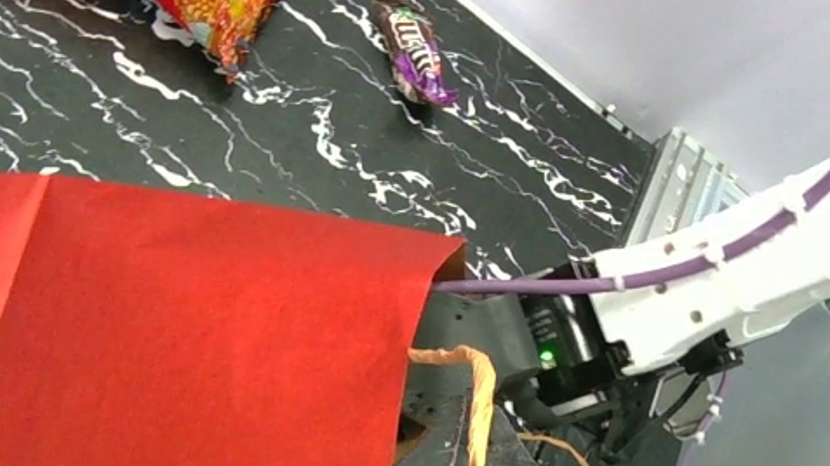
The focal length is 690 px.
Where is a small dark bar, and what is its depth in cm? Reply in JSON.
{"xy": [413, 51], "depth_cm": 59.9}
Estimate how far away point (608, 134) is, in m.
0.724
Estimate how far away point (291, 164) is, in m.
0.537
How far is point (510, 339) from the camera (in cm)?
29.1
